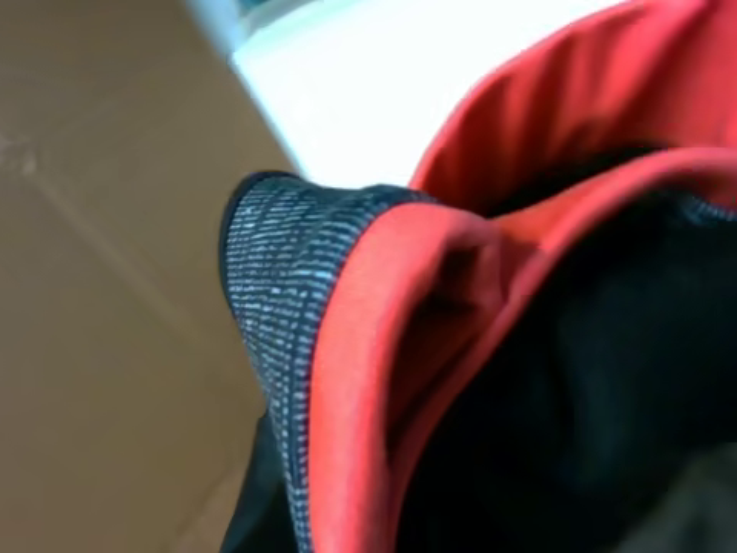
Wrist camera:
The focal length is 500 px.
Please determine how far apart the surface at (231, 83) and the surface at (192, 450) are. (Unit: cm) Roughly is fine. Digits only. 40
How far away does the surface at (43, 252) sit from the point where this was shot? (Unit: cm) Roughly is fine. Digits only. 43
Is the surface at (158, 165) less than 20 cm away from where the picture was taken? Nope.
